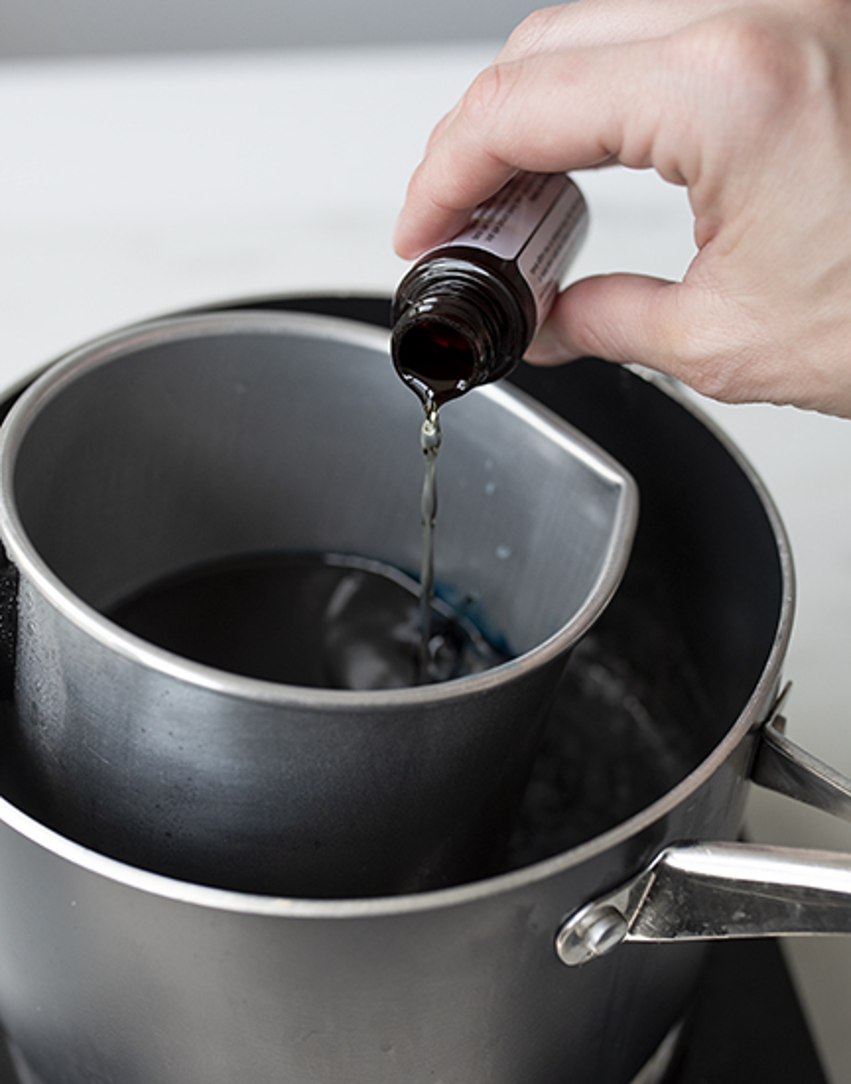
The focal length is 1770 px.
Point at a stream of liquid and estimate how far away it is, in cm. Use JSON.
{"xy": [428, 531], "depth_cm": 38.3}
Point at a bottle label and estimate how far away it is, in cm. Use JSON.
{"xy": [532, 229], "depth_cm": 35.8}
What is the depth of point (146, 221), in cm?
53.9
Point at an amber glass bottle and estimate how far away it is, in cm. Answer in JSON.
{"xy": [487, 288], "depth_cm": 34.8}
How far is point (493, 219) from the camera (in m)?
0.356
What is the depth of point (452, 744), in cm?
32.0
